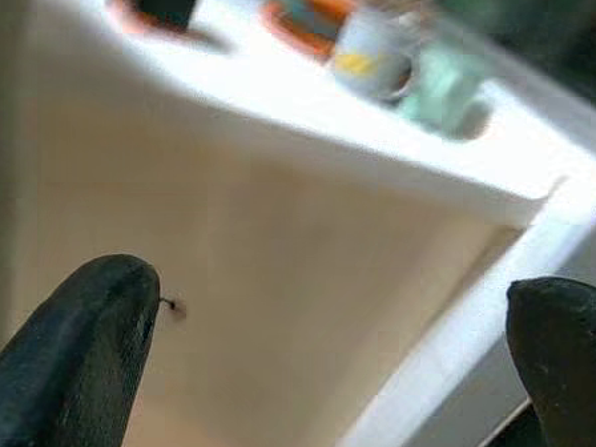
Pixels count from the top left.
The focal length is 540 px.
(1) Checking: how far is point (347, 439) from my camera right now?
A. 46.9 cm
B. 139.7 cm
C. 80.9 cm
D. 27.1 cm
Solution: C. 80.9 cm
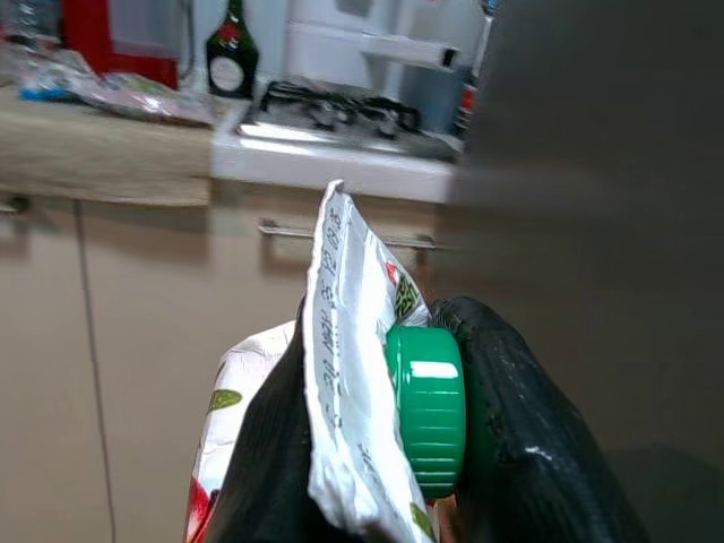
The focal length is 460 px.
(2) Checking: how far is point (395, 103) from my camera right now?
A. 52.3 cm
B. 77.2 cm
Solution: B. 77.2 cm
